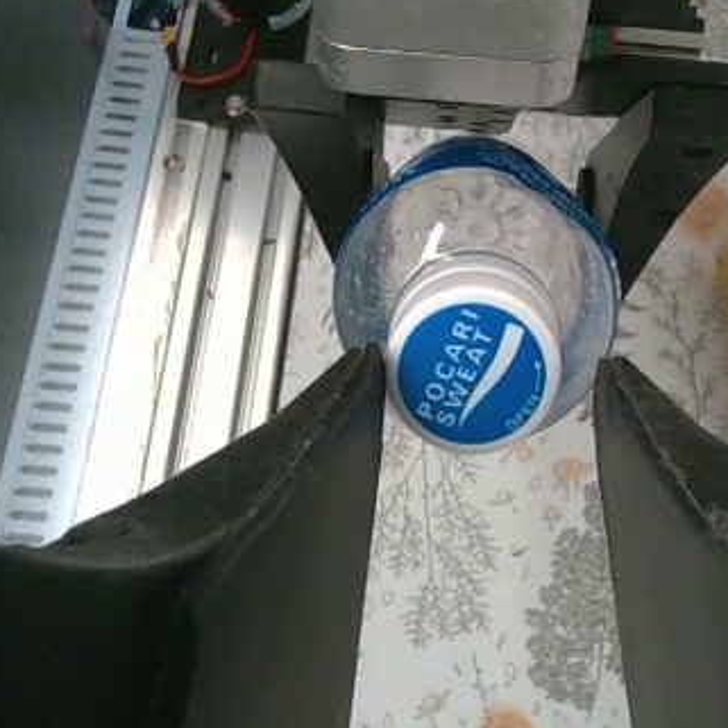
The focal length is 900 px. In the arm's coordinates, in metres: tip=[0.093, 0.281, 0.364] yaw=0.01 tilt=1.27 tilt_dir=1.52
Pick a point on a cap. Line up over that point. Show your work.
Cap: at (472, 352)
Going straight down, the gripper lands at: (488, 374)
Error right in the image ≈ -0.004 m
Error up in the image ≈ 0.002 m
Image right, in the arm's axes = (cos(yaw), sin(yaw)) = (cos(0.01), sin(0.01)) = (1.000, 0.010)
Image up, in the arm's axes = (-sin(yaw), cos(yaw)) = (-0.010, 1.000)
Move = error right × image right + error up × image up = -0.004 × (1.000, 0.010) + 0.002 × (-0.010, 1.000) = (-0.004, 0.002) m
New position = tip + move = (0.093, 0.281) + (-0.004, 0.002) = (0.089, 0.283) m
Distance to move = √((-0.004)² + 0.002²) = 0.004 m
Lined up already (within 0.02 m)? 0.004 < 0.02, so yes
